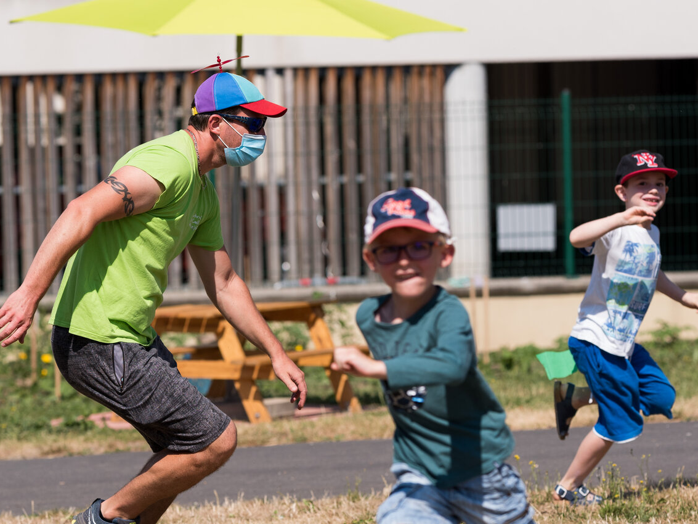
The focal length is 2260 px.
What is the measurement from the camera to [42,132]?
2268 centimetres

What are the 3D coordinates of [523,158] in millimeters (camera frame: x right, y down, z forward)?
(1794, -1068, 23225)

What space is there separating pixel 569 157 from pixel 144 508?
14.9 metres

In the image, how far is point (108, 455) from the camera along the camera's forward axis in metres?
13.6

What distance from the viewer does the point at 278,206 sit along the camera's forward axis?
22.7 metres

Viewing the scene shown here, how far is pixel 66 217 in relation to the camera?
22.5 ft

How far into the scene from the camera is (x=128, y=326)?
7391mm

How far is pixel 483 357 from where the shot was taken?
20.4m

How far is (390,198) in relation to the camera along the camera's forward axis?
20.2 feet

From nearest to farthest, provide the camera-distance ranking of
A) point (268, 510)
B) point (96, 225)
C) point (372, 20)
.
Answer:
point (96, 225), point (268, 510), point (372, 20)

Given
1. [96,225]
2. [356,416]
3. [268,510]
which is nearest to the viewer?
[96,225]

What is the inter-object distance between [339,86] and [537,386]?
22.6 ft

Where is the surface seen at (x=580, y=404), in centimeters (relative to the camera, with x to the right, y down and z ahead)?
(102, 63, 993)

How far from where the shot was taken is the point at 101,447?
14136mm

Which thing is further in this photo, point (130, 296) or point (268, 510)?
point (268, 510)

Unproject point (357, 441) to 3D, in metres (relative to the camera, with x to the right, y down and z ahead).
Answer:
(0.05, 1.11, 13.97)

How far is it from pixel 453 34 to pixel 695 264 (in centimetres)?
339

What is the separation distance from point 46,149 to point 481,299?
15.2ft

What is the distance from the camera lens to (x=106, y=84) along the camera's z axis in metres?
22.9

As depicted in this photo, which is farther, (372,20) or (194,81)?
(194,81)

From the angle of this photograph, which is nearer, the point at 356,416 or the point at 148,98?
the point at 356,416

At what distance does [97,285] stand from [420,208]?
1615 millimetres

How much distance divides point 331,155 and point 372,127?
0.55m
